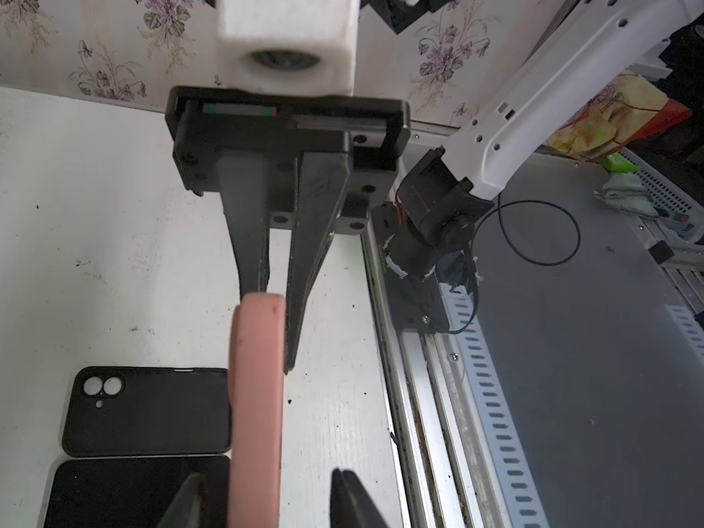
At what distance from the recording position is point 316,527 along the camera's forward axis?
1.076ft

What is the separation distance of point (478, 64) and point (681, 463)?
1.918 feet

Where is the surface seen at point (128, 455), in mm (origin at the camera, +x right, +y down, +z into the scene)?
(-196, 158, 297)

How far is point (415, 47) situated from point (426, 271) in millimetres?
371

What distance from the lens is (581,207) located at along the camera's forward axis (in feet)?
2.505

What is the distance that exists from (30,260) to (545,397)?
608 mm

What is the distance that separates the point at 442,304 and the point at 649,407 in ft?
0.895

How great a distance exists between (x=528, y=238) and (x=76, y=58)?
77.5cm

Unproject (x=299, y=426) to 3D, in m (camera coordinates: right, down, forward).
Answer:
(-0.054, 0.151, 0.370)

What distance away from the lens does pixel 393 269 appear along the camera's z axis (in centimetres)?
51.4

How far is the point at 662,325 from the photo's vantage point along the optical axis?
64.8 cm

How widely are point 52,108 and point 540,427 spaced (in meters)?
0.749

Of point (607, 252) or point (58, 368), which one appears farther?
point (607, 252)

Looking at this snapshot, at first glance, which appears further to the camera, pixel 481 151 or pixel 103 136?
pixel 103 136

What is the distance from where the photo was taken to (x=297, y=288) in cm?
14.6

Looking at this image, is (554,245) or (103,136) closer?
(103,136)

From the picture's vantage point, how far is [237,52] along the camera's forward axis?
8.8 cm

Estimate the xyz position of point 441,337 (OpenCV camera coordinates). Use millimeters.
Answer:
(103, 84, 494)

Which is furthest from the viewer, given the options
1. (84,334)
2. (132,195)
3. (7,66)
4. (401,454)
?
(7,66)

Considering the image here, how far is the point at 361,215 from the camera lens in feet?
0.657

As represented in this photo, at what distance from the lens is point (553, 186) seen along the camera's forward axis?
2.546 ft

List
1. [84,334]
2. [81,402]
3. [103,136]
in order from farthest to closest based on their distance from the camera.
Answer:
[103,136] → [84,334] → [81,402]

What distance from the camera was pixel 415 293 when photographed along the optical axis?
20.05 inches
